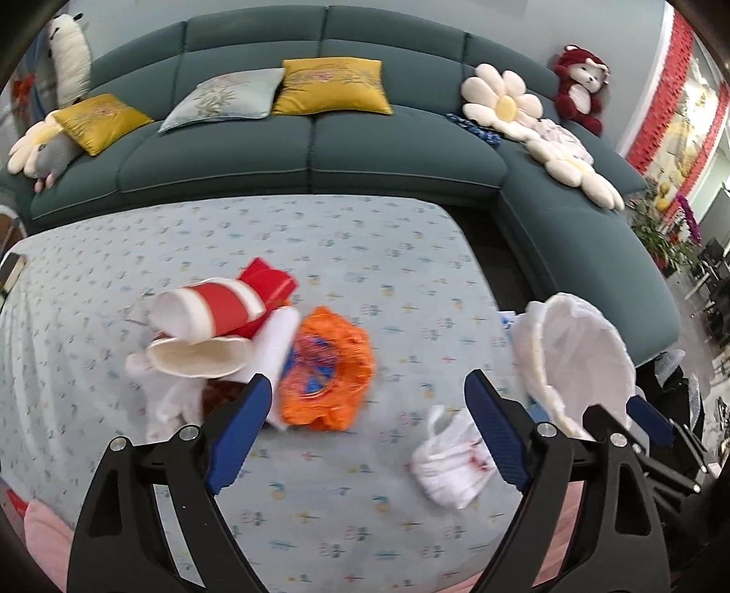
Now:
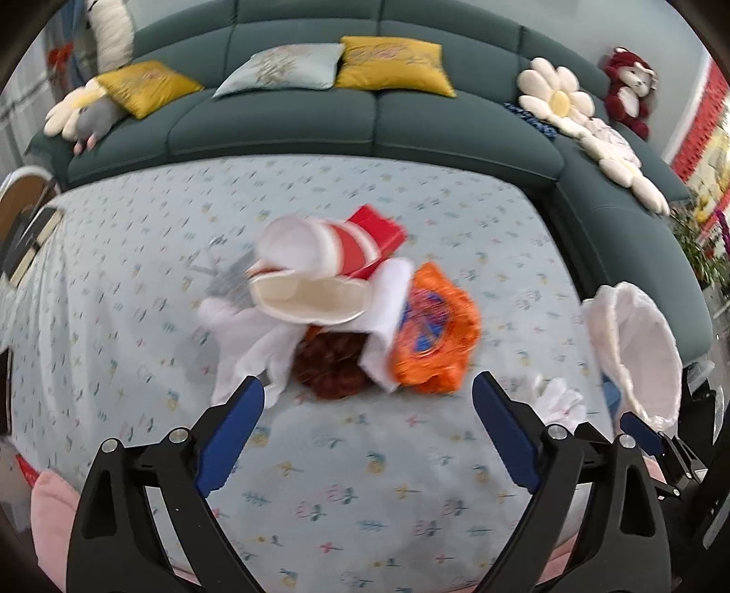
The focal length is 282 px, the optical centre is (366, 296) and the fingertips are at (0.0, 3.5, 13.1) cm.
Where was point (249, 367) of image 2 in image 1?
[167, 411]
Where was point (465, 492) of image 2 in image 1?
[366, 520]
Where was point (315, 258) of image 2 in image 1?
[189, 327]
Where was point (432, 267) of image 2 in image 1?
[325, 309]
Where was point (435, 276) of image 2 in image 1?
[327, 318]
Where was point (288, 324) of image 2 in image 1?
[185, 378]
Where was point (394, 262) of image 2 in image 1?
[281, 312]
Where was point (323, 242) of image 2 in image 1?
[192, 313]
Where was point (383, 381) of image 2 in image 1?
[274, 421]
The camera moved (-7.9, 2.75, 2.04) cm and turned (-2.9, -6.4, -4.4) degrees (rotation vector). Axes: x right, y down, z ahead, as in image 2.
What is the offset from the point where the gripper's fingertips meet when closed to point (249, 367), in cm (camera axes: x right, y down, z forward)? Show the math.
In image 1: (167, 411)
Lens distortion: too large to triangulate
Estimated depth ≈ 20.0 cm
Right of the camera ≈ -9.0 cm
Down from the camera ≈ 5.5 cm
From the fingertips = (right, down, depth) - fingertips = (-9.0, 5.5, 20.0) - (0.0, 3.5, 13.1) = (-9.0, 2.0, 6.9) cm
Between the fingers? no
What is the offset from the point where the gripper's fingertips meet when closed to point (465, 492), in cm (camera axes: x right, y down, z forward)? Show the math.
In image 1: (366, 520)
Lens distortion: too large to triangulate
Estimated depth ≈ 19.1 cm
Right of the camera ≈ 8.7 cm
Down from the camera ≈ 17.1 cm
From the fingertips = (right, down, depth) - fingertips = (8.7, 17.1, 19.1) - (0.0, 3.5, 13.1) = (8.7, 13.6, 6.0) cm
Between the fingers? no
